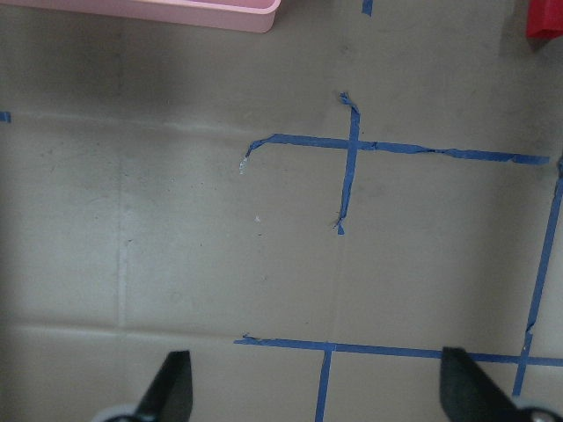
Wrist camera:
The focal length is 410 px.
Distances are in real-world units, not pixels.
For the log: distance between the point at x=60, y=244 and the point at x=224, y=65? 271 millimetres
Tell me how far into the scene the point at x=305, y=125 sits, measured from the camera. 439 millimetres
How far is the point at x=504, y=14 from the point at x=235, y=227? 362 millimetres
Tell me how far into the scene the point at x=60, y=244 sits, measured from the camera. 460 millimetres
